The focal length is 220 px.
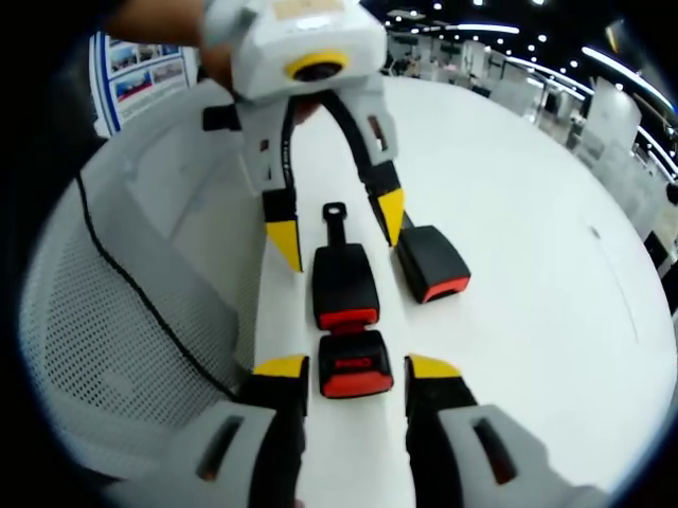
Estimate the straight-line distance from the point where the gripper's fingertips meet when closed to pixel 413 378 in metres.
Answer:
0.05

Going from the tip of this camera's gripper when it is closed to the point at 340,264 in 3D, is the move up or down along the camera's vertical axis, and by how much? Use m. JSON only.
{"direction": "up", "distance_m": 0.057}

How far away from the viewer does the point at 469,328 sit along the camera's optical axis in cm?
17.3

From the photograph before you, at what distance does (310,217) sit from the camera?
26.2cm

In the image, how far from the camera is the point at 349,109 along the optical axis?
0.12 m

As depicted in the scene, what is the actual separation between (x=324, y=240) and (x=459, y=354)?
17.4cm

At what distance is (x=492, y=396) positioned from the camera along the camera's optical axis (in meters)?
0.13

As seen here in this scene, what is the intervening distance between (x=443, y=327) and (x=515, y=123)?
42.71 inches

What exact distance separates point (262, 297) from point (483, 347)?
0.21 meters

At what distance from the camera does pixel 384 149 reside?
137 mm

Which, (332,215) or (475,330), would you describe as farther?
(332,215)

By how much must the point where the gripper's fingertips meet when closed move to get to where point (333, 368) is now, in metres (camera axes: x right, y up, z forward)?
(-0.013, -0.009, 0.007)

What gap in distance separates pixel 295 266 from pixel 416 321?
11.2 centimetres

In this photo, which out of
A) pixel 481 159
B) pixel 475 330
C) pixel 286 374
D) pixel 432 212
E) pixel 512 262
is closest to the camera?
pixel 286 374

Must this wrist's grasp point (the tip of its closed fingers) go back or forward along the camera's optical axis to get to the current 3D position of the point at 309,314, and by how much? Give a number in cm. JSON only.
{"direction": "forward", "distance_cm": 6.3}

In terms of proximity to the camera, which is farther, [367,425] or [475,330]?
[475,330]

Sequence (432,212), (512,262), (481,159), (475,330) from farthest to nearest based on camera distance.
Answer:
1. (481,159)
2. (432,212)
3. (512,262)
4. (475,330)

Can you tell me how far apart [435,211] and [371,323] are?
17.4cm

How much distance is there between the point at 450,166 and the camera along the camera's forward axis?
33.6cm

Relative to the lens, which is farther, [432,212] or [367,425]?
[432,212]

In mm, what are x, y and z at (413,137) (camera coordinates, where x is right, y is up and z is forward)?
(144, 261, 415)

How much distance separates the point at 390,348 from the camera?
0.551ft

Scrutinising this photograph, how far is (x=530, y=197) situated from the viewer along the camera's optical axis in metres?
0.30

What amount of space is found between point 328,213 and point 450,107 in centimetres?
77.1

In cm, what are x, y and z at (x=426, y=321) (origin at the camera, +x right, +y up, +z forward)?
(6.9, -5.4, 18.1)

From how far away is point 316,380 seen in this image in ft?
0.51

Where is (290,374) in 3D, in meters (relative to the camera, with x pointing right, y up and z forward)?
(-0.024, -0.049, 0.084)
